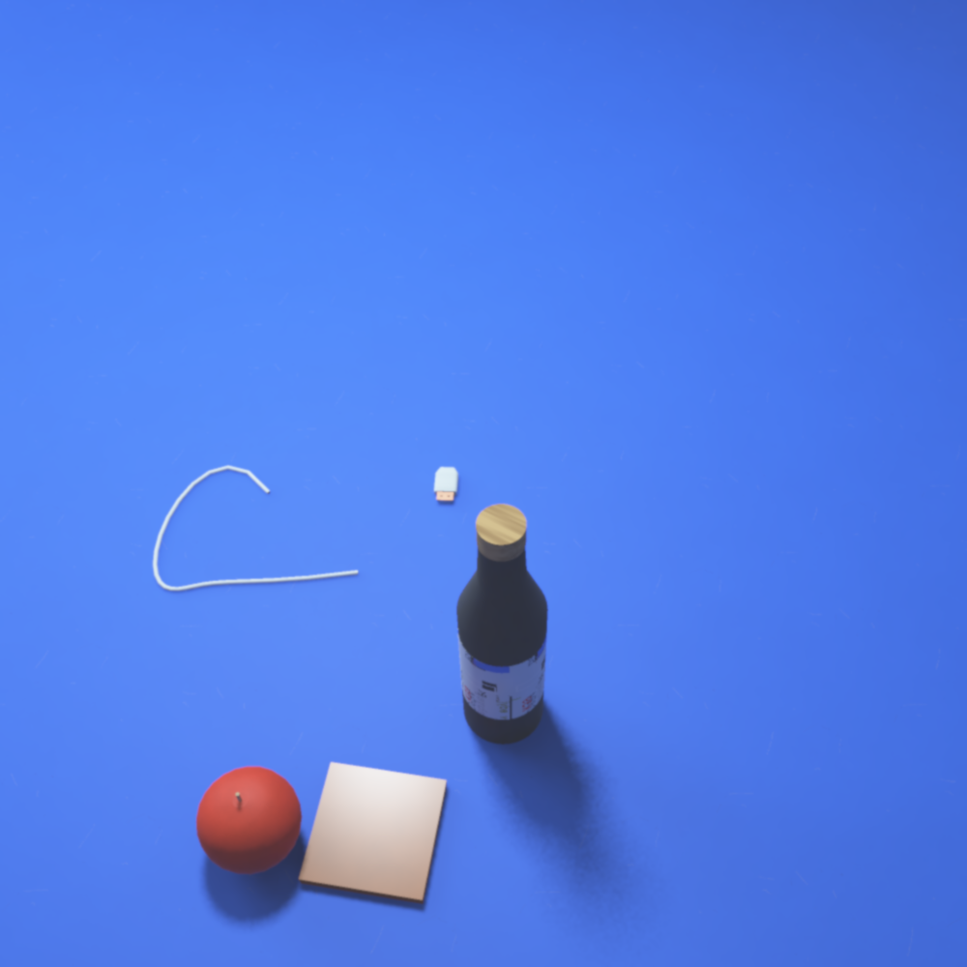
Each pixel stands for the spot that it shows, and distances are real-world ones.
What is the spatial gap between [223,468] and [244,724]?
0.252 metres

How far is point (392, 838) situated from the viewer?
756 millimetres

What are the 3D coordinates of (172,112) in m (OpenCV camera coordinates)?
(-0.376, -0.449, 1.331)

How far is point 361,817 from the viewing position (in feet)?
2.513

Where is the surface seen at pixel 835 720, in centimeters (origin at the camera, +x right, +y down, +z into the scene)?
(26.0, 17.6, 81.4)

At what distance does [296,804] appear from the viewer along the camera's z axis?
73.8 centimetres

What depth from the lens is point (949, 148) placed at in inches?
49.42

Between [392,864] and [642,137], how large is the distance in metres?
0.885

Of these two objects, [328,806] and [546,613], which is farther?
[328,806]

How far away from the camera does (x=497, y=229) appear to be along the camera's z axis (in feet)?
3.870

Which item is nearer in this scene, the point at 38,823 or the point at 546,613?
the point at 546,613

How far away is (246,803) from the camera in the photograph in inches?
28.18

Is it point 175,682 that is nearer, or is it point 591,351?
point 175,682

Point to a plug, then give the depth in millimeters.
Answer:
(446,484), 952 millimeters

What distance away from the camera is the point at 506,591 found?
26.53 inches

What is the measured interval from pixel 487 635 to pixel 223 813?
20.9 centimetres

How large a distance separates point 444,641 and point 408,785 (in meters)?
0.125

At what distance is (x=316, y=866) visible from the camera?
745 mm
